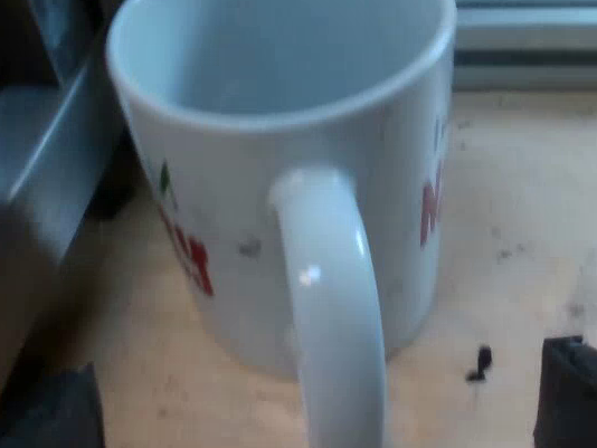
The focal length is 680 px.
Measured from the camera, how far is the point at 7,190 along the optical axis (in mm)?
200

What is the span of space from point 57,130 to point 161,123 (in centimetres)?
9.2

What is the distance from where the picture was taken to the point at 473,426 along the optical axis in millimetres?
189

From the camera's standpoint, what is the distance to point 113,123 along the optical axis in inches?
10.16

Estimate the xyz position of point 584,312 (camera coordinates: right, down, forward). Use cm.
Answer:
(8.9, 2.8, 21.2)

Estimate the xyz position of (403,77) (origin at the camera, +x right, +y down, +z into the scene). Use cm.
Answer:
(2.2, -3.1, 14.7)

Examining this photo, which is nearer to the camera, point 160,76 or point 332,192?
point 332,192

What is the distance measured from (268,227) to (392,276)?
0.146ft

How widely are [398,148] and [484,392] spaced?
8.4 centimetres

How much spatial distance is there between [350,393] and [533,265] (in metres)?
0.118

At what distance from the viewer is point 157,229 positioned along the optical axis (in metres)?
0.255

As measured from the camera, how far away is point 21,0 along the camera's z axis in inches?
8.37

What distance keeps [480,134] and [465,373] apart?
110 millimetres

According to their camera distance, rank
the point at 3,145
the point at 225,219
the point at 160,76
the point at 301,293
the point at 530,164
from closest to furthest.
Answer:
the point at 301,293 < the point at 225,219 < the point at 160,76 < the point at 3,145 < the point at 530,164

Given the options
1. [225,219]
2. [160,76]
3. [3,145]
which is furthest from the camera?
[3,145]

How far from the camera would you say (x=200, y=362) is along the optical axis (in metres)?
0.213

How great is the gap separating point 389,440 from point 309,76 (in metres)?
0.110

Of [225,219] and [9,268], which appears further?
[9,268]

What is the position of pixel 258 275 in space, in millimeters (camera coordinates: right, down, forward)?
(-10, 13, 169)

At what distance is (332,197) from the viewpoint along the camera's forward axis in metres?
0.140

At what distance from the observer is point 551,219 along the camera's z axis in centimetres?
24.0

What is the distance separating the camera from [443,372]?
0.202 m

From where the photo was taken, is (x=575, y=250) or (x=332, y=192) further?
(x=575, y=250)
